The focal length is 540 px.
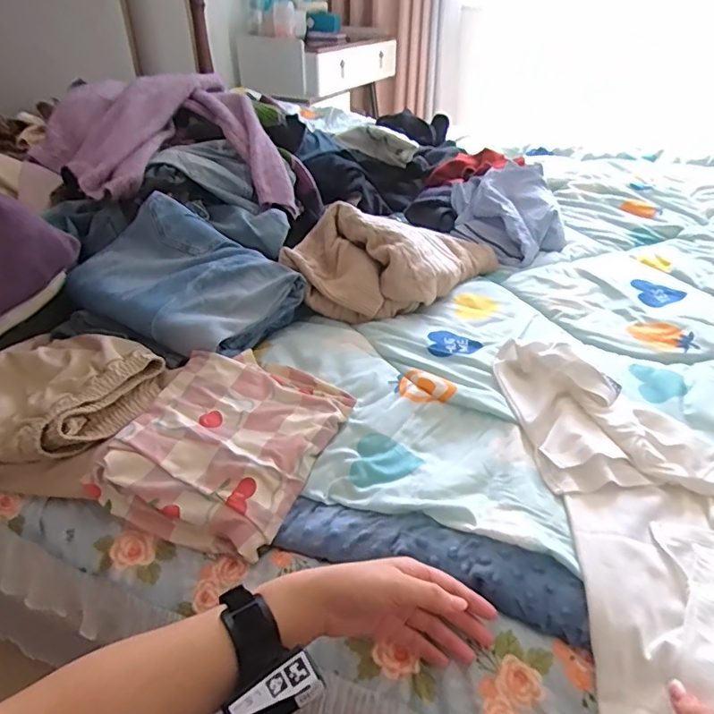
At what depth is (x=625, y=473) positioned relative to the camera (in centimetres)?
58.4

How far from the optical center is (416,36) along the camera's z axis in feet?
7.715

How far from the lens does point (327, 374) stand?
74.5 cm

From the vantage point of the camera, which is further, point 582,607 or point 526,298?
point 526,298

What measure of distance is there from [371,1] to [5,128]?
5.877 feet

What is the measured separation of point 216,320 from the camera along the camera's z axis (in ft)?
2.400

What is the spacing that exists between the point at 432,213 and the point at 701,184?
680 millimetres

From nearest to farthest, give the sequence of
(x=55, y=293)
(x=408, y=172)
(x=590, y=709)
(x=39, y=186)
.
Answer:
(x=590, y=709)
(x=55, y=293)
(x=39, y=186)
(x=408, y=172)

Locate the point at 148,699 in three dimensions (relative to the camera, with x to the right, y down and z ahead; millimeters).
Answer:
(-143, 235, 369)

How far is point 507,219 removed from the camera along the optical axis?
1.062 metres

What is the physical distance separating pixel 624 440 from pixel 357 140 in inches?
42.36

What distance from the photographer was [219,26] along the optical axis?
5.851 feet

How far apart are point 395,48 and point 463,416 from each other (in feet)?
7.236

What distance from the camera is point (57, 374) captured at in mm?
684

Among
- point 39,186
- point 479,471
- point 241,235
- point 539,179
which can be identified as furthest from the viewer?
point 539,179

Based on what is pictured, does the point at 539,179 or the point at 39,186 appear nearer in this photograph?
the point at 39,186

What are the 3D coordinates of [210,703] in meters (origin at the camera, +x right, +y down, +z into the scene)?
(-0.106, 0.252, 0.391)

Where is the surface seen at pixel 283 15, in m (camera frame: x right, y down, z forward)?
(-0.250, -1.155, 1.821)

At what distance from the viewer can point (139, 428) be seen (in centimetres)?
62.2

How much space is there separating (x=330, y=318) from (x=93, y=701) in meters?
0.634

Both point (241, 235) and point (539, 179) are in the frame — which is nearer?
point (241, 235)

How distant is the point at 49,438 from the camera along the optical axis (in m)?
0.593

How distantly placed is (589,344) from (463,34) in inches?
81.78
